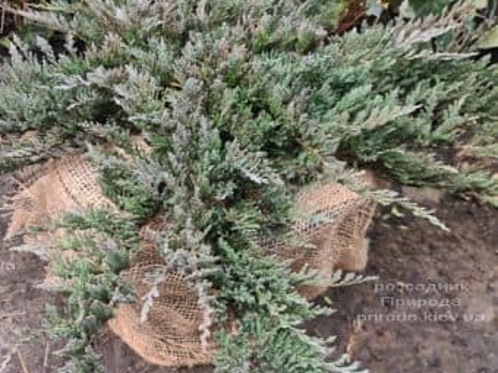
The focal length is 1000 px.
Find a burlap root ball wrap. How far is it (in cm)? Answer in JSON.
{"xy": [177, 299], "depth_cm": 131.2}
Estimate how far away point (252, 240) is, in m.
1.175
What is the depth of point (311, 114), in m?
1.237
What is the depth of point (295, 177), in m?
1.239
